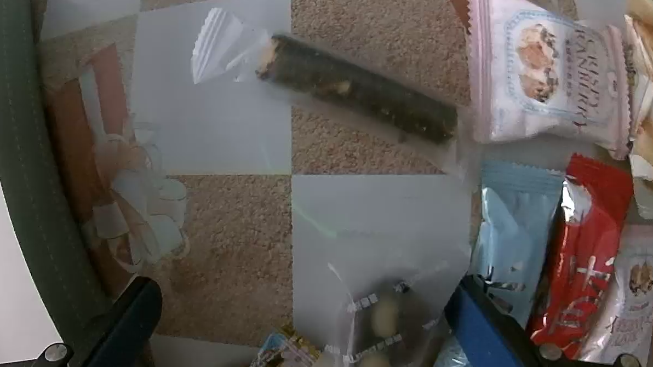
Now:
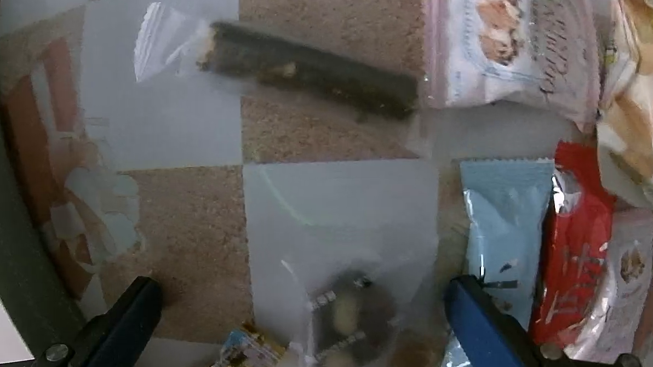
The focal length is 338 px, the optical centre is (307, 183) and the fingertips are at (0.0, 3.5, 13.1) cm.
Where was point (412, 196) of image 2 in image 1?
[447, 211]
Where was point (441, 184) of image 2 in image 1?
[474, 201]
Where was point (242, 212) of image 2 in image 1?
[289, 219]
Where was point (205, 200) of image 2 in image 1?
[253, 206]
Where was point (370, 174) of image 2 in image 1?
[410, 188]
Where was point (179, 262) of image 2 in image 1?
[222, 265]
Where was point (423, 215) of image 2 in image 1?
[457, 228]
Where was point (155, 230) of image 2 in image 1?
[200, 233]
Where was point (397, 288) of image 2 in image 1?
[432, 294]
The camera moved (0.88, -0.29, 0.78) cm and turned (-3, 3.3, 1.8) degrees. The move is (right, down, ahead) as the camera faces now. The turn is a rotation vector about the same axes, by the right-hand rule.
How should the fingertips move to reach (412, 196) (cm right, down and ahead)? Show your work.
Same point in image 1: (447, 211)
Lens distortion: too large to triangulate
Depth ≈ 11.1 cm
Right of the camera ≈ 3.6 cm
Down from the camera ≈ 0.4 cm
From the fingertips = (right, down, depth) - fingertips = (3.6, 0.4, 11.1) - (0.0, 3.5, 13.1) = (3.6, -3.1, -2.0) cm
If I closed now, would that point be between the fingertips? no
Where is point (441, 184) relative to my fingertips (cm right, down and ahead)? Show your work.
Same point in image 1: (474, 201)
Lens distortion: too large to triangulate
Depth ≈ 11.1 cm
Right of the camera ≈ 4.7 cm
Down from the camera ≈ 0.0 cm
From the fingertips = (right, down, depth) - fingertips = (4.7, 0.0, 11.1) - (0.0, 3.5, 13.1) = (4.7, -3.5, -2.0) cm
If I closed now, would that point be between the fingertips? no
